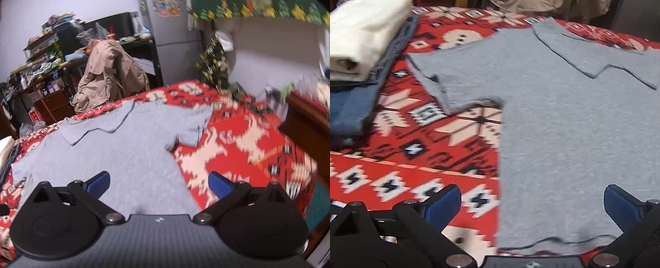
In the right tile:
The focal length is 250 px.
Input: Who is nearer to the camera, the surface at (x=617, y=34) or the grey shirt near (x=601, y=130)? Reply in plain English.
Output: Between the grey shirt near (x=601, y=130) and the surface at (x=617, y=34), the nearer to the camera turns out to be the grey shirt near (x=601, y=130).
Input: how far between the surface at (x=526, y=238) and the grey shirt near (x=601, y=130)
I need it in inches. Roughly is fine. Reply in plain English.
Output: distance from the surface at (x=526, y=238) to the grey shirt near (x=601, y=130) is roughly 7 inches
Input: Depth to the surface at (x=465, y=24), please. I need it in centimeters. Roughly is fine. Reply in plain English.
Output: The camera sees the surface at (x=465, y=24) at a depth of 47 centimeters.
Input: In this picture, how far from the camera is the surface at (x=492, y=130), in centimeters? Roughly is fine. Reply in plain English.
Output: Measured from the camera, the surface at (x=492, y=130) is 28 centimeters away.
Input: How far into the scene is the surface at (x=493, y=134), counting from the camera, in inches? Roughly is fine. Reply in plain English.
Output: The surface at (x=493, y=134) is at a depth of 11 inches.
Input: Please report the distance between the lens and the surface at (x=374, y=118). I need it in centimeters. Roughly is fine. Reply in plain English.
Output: Seen from the camera, the surface at (x=374, y=118) lies at a depth of 28 centimeters.
